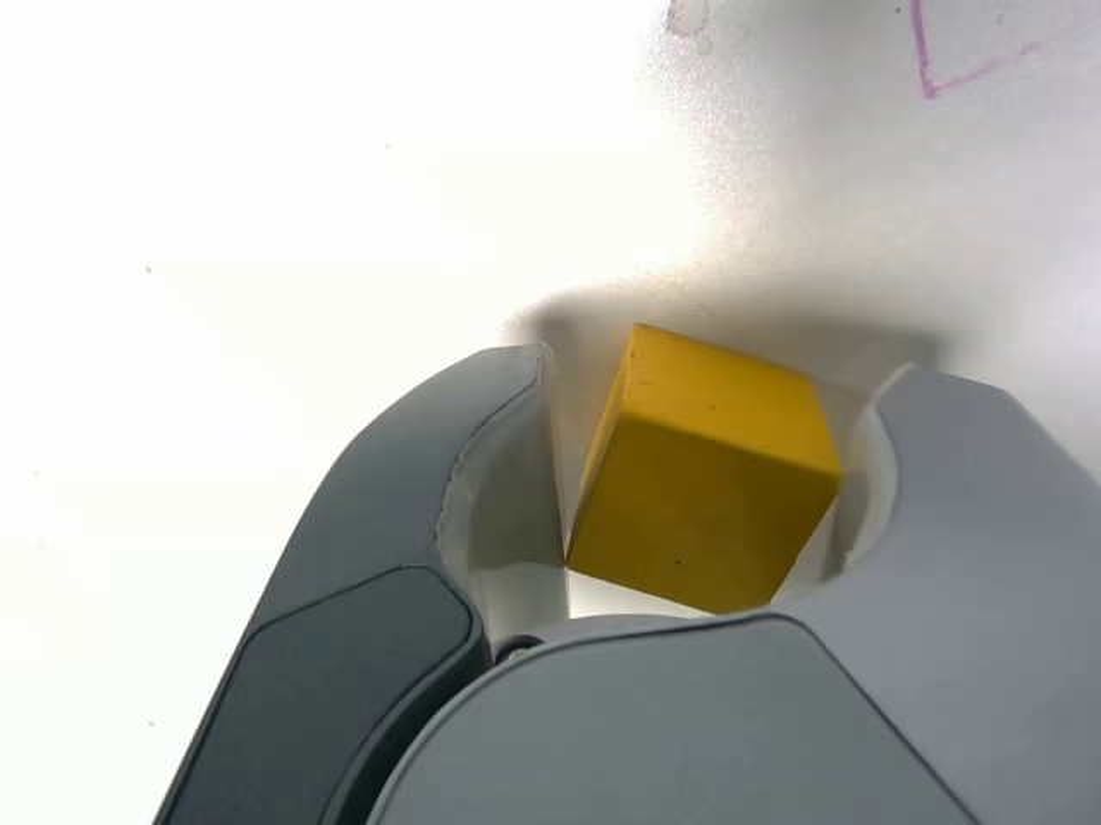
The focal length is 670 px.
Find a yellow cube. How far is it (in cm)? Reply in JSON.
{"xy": [711, 466], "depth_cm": 11.3}
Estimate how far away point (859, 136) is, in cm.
12.0
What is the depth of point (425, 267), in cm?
14.8
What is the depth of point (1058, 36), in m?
0.108
